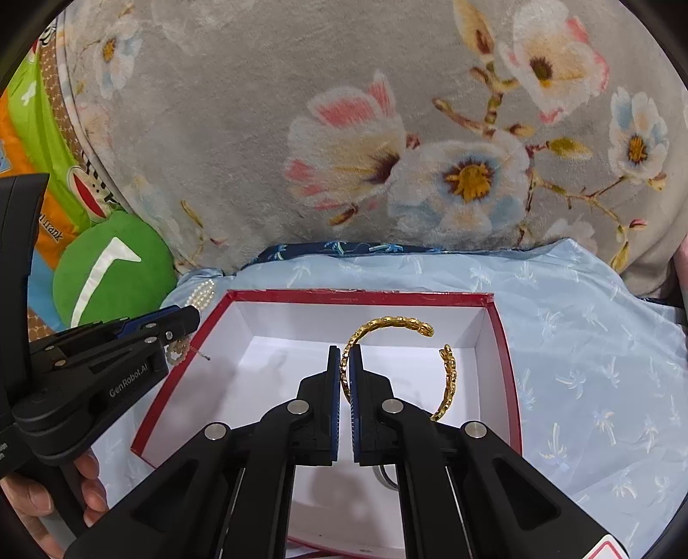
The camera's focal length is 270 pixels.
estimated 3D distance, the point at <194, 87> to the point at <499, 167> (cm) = 43.6
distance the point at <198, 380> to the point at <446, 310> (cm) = 30.0
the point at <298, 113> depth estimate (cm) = 27.9
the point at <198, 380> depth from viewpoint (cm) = 27.3
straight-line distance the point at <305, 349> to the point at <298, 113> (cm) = 31.2
